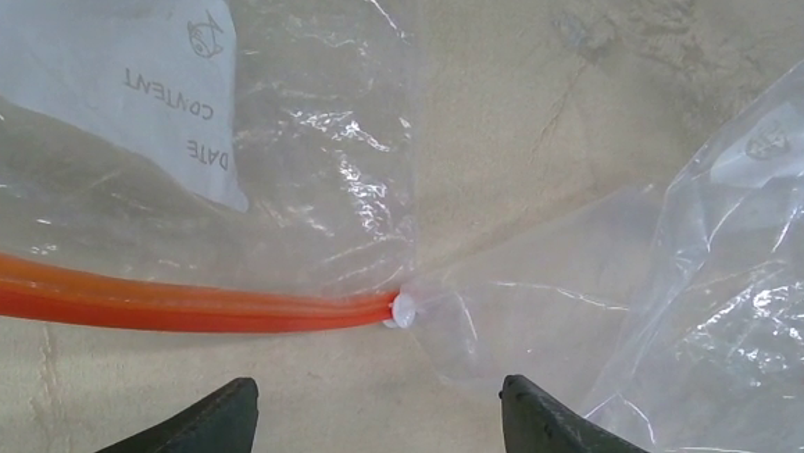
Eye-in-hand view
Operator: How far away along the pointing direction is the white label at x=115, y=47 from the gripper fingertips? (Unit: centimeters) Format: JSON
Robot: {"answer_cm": 10.0}
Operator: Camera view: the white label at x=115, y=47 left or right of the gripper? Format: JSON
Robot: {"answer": "left"}
